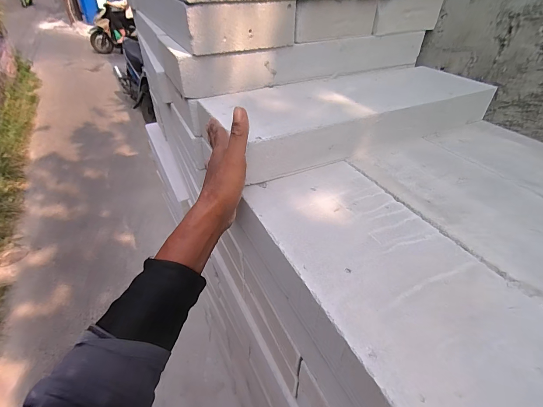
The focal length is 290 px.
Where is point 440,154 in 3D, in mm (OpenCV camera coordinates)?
(311, -90, 517)

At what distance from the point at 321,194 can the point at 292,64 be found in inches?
12.06

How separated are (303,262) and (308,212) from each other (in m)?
0.09

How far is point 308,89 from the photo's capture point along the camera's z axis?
22.11 inches

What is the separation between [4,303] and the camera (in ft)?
5.54

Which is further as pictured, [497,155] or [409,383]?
[497,155]

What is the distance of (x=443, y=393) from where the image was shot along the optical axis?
8.95 inches

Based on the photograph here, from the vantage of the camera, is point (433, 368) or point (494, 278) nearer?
point (433, 368)

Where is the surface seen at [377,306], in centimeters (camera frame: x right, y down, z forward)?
(10.6, 10.3, 28.6)

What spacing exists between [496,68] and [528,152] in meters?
0.21

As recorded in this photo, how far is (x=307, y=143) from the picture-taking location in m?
0.44

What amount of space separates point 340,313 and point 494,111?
630 mm

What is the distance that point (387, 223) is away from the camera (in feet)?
1.23

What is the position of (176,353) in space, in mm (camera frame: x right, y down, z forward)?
(-465, 735, 1435)

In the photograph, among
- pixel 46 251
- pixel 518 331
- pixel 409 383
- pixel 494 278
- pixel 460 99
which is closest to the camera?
pixel 409 383

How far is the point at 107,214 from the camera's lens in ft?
7.08

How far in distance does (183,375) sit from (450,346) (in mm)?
1438

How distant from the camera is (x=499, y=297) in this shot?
29.2 cm

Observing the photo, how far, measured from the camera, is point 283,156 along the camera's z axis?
43.4 cm

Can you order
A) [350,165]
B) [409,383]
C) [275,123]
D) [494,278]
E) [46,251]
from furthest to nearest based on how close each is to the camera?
[46,251] → [350,165] → [275,123] → [494,278] → [409,383]

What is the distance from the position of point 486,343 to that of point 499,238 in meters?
0.16

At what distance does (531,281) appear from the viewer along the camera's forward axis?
30.6cm
